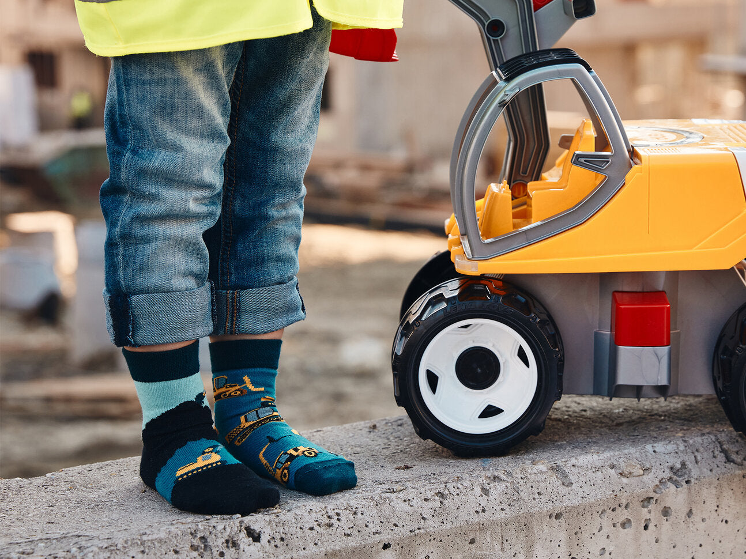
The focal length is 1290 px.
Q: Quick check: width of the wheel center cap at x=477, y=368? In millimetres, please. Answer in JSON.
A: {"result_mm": 41}
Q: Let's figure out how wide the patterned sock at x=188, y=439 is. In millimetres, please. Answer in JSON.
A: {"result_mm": 75}
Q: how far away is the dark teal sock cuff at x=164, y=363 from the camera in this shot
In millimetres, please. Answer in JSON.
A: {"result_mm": 1172}
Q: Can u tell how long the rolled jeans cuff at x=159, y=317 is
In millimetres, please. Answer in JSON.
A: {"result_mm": 95}
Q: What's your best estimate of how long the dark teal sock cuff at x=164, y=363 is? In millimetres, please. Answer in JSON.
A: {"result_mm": 65}
